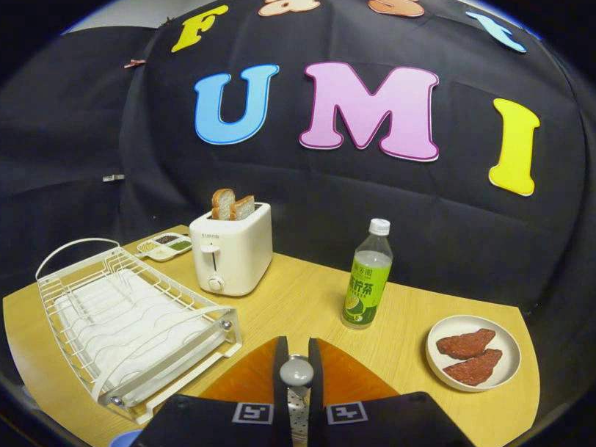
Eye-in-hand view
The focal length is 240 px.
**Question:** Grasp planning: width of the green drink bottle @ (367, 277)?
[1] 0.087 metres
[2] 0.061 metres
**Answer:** 2

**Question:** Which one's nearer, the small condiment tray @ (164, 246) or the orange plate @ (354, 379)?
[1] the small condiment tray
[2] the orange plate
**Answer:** 2

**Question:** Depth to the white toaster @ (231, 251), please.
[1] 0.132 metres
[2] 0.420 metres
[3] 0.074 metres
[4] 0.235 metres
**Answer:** 2

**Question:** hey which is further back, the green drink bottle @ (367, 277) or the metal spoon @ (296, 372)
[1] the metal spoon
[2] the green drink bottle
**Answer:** 2

